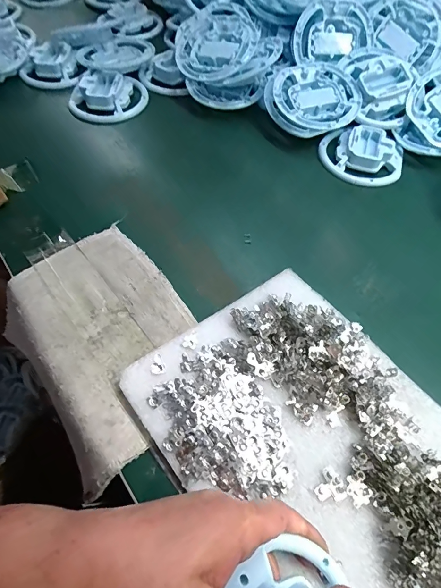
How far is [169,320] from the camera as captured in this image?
0.327m

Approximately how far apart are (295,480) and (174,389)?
106mm

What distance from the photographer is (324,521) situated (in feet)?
0.816

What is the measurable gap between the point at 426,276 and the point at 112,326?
0.988ft

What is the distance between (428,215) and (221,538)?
37.4 centimetres

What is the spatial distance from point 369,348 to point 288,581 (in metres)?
0.174

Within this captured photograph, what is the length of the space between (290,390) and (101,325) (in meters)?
0.167

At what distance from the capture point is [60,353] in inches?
12.26

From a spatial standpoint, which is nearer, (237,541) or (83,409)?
(237,541)

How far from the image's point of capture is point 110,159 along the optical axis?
52.9 centimetres

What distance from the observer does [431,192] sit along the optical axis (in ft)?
1.393

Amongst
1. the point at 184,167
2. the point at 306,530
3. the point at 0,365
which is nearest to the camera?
the point at 306,530

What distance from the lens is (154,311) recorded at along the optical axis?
0.328 metres

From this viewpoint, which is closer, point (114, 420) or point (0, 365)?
point (114, 420)

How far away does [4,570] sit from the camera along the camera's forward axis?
180 millimetres

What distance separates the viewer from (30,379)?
0.833 m

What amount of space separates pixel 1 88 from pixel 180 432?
1.979 feet

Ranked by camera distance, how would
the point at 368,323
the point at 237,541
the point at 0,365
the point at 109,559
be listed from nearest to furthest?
the point at 109,559 < the point at 237,541 < the point at 368,323 < the point at 0,365

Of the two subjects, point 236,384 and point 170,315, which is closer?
point 236,384

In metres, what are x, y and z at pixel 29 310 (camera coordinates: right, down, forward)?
(-0.171, 0.015, 0.337)

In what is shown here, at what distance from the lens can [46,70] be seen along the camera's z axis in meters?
0.594

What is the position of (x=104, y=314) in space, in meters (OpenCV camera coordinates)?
(-0.102, 0.018, 0.330)

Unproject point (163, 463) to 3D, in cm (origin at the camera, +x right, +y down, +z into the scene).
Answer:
(-4.1, 12.1, 26.8)
